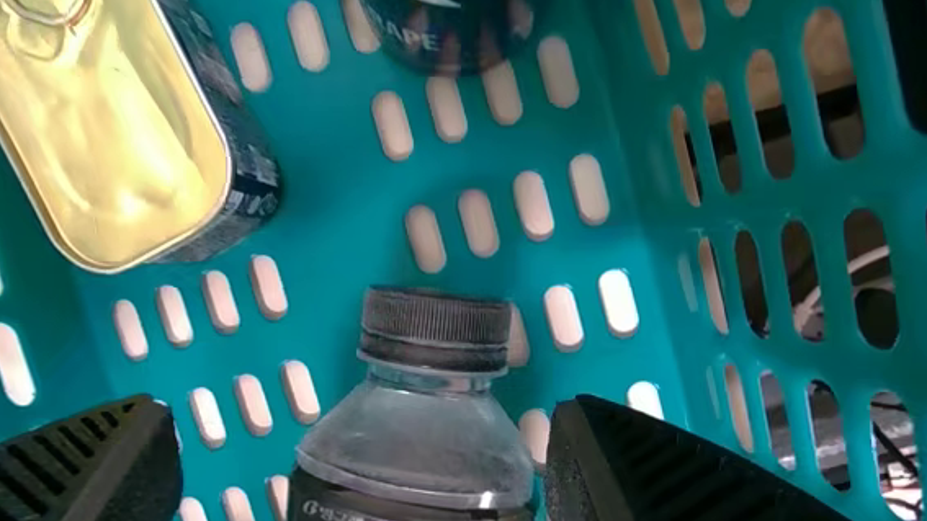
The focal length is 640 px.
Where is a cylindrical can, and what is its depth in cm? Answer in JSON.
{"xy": [447, 23], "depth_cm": 15.1}
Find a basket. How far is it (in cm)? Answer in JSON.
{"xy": [622, 214], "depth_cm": 20.0}
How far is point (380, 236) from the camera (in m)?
0.210
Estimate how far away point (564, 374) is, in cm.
21.0
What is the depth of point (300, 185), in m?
0.211
